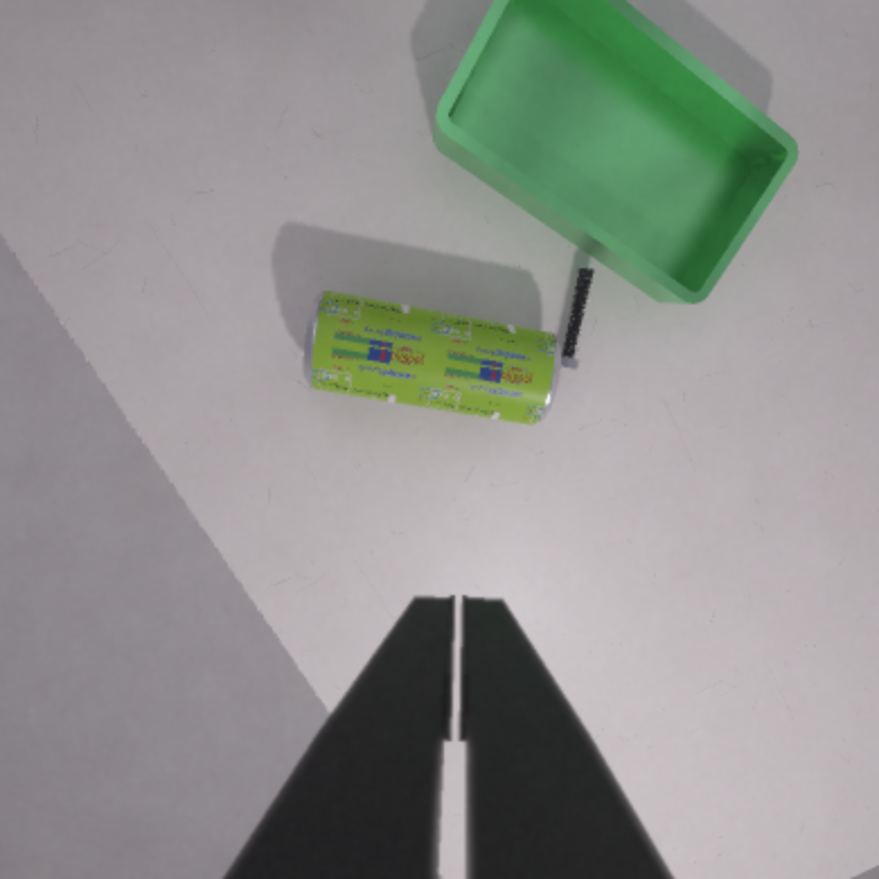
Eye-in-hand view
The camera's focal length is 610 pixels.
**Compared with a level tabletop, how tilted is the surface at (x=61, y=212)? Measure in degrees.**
about 0 deg

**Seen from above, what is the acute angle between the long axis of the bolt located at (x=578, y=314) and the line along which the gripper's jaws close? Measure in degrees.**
about 81 deg

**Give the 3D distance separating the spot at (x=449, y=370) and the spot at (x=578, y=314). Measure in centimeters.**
about 9.3 centimeters

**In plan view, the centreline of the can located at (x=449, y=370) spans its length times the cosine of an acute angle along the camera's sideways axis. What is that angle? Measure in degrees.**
about 10 deg

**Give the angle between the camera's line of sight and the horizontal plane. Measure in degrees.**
about 77 deg

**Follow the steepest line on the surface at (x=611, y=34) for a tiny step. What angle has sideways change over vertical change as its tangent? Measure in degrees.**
about 1 deg

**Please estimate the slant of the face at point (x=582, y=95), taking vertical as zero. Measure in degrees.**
about 90 deg

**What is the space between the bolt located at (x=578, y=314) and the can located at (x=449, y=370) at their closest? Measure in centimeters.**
about 0.6 centimeters

